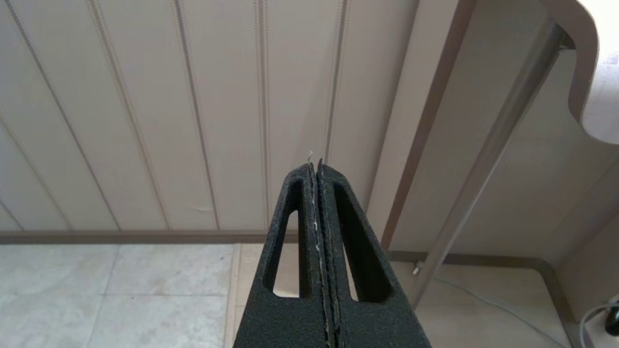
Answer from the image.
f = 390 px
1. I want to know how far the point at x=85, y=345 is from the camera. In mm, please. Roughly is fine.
800 millimeters
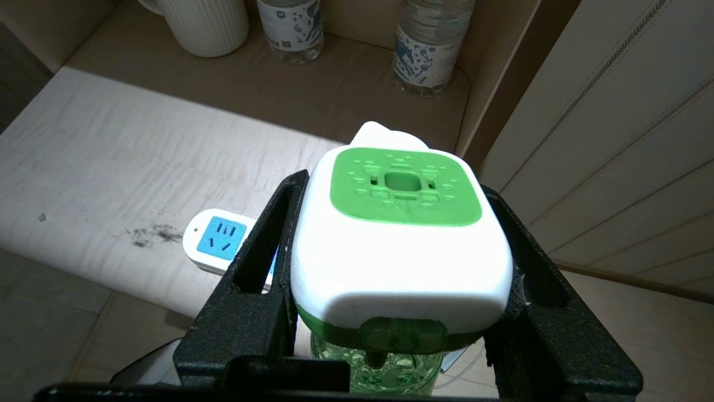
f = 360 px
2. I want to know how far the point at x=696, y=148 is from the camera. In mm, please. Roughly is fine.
513 millimeters
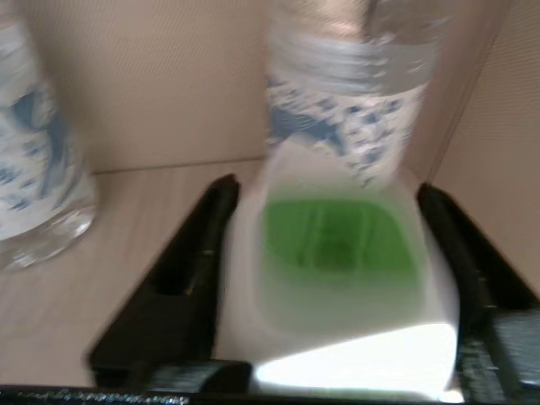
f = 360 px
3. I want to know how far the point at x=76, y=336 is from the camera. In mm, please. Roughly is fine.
153 millimeters
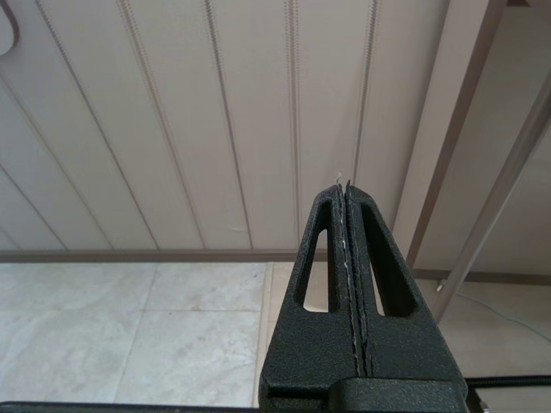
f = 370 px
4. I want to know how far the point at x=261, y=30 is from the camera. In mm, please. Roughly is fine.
597 millimeters
